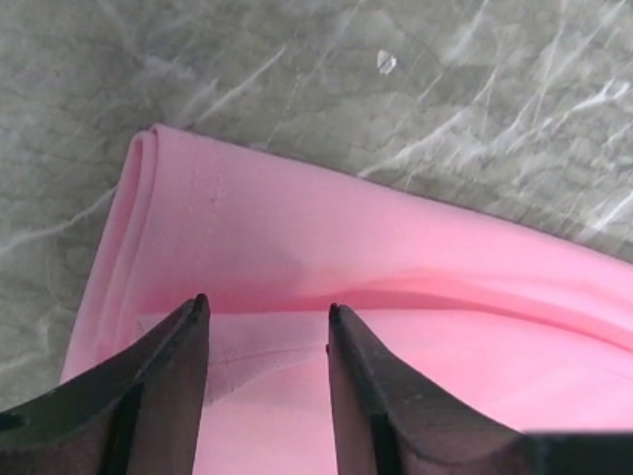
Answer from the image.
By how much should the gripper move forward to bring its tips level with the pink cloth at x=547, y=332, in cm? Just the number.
4.6

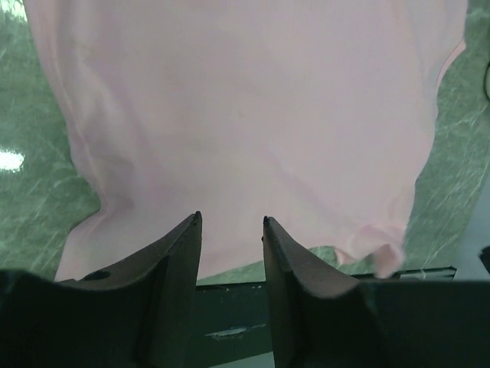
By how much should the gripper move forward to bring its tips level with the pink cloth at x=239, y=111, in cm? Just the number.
18.1

